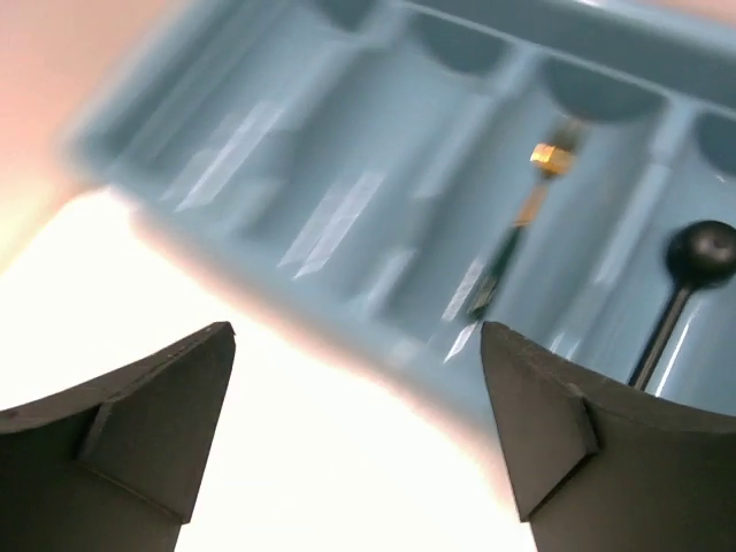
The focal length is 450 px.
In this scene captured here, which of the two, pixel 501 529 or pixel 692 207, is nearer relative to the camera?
pixel 501 529

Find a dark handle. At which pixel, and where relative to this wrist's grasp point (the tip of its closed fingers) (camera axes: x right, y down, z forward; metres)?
(523,219), offset (0.126, -0.066, 0.203)

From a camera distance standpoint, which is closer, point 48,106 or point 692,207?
point 692,207

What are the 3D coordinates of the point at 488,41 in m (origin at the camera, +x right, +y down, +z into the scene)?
(0.096, -0.198, 0.367)

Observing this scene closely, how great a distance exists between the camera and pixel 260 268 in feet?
0.91

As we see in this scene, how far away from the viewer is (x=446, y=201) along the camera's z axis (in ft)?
1.04

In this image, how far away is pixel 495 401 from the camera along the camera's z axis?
132 millimetres

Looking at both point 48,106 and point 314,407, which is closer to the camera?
point 314,407

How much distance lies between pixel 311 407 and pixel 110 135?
256 mm

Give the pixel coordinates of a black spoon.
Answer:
[696, 259]

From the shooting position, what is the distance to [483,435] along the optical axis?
0.31 metres

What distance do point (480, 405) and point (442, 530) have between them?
11.8cm

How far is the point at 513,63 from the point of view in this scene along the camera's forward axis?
1.156ft

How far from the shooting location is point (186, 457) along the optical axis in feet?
0.37

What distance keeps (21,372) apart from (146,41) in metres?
0.32

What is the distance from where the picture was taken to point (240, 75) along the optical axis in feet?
1.32

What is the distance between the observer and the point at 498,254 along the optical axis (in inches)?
13.60

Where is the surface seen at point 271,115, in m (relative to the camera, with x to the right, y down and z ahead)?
(-0.091, -0.152, 0.409)

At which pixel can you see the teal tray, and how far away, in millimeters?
(288,173), 344 millimeters

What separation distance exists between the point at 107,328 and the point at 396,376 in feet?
0.81
